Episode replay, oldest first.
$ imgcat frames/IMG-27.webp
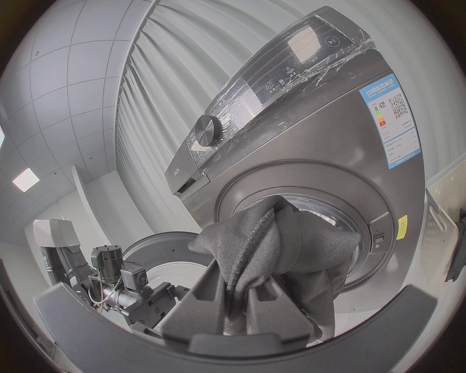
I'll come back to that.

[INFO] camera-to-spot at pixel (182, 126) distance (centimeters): 93.9
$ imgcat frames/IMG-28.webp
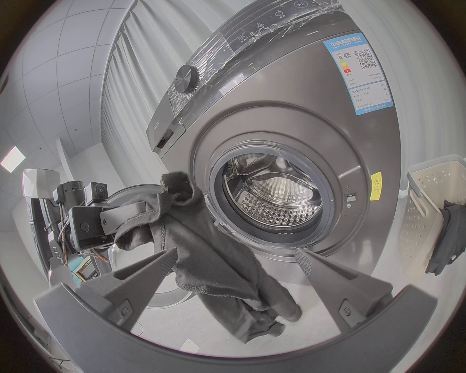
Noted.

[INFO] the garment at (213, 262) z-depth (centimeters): 10.7
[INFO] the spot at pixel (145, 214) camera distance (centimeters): 10.8
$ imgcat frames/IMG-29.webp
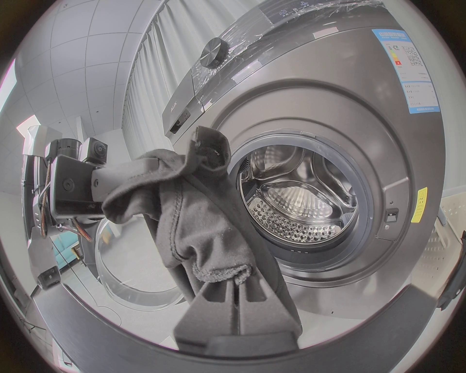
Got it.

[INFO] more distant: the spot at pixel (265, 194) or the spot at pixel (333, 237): spot at pixel (265, 194)
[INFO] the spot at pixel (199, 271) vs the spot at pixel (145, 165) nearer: spot at pixel (199, 271)
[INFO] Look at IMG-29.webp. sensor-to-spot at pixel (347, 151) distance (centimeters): 12.8
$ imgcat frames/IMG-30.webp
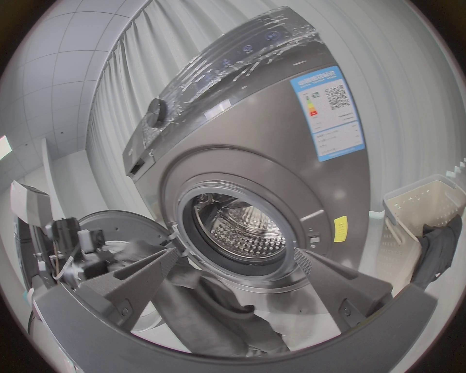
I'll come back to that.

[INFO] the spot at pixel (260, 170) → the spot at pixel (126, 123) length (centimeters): 158.8
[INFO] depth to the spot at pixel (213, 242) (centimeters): 44.3
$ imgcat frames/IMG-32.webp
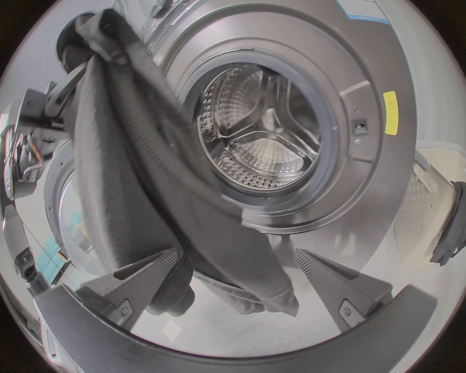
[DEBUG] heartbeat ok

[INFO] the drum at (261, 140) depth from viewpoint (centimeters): 49.6
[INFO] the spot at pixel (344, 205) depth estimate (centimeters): 17.8
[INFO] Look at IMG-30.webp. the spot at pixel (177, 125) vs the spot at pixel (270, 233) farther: spot at pixel (270, 233)
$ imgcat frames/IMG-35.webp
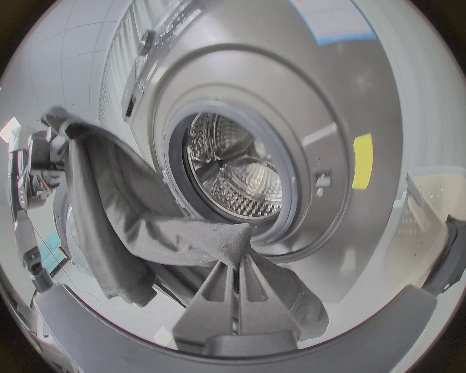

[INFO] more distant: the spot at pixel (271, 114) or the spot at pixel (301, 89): spot at pixel (271, 114)
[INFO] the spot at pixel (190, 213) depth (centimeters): 39.4
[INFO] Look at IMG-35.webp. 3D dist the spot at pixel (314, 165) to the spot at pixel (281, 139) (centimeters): 5.2
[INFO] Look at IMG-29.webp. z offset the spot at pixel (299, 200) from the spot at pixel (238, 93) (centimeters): 32.1
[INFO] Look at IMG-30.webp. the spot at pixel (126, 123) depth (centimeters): 100.8
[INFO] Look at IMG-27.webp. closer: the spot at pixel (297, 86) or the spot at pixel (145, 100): spot at pixel (297, 86)
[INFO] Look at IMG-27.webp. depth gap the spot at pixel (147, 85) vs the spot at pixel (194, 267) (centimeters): 62.5
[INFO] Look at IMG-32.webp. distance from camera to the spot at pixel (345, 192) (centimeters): 16.7
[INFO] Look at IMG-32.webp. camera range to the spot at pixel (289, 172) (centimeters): 49.2
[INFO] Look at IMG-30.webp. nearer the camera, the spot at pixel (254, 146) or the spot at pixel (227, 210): spot at pixel (254, 146)
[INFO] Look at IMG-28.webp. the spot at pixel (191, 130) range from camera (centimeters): 27.3
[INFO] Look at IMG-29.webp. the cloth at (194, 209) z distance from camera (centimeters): 7.9
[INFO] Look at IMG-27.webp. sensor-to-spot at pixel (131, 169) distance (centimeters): 209.1
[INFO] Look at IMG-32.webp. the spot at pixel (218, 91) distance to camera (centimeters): 43.3
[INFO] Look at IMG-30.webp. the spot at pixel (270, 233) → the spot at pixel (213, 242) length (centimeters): 25.8
